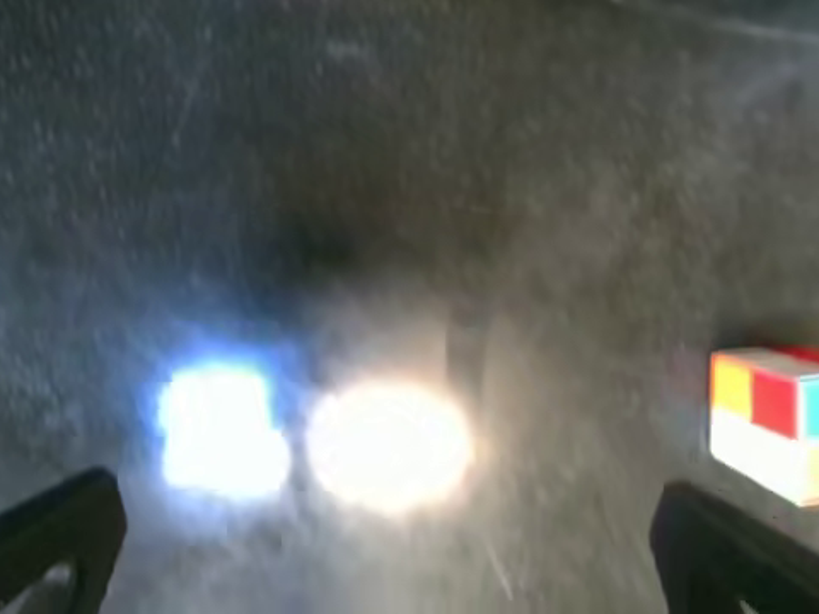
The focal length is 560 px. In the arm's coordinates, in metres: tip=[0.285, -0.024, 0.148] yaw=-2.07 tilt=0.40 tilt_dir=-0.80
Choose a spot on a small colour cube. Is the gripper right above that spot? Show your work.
Small colour cube: pixel (809, 406)
Spot straight below the gripper: (349, 344)
Offset right in the image ≈ 0.175 m
Offset up in the image ≈ -0.015 m
Image right, in the arm's axes = (cos(yaw), sin(yaw)) = (cos(-2.07), sin(-2.07)) = (-0.479, -0.878)
Image up, in the arm's axes = (-sin(yaw), cos(yaw)) = (0.878, -0.479)
Move = offset right · image right + offset up · image up = 0.175 · (-0.479, -0.878) + (-0.015) · (0.878, -0.479) = (-0.097, -0.146) m
Target = tip + move = (0.285, -0.024) + (-0.097, -0.146) = (0.188, -0.170) m
Length of the move = √((-0.097)² + (-0.146)²) = 0.175 m
Lined up (within 0.02 m)? 0.175 ≥ 0.02, so no
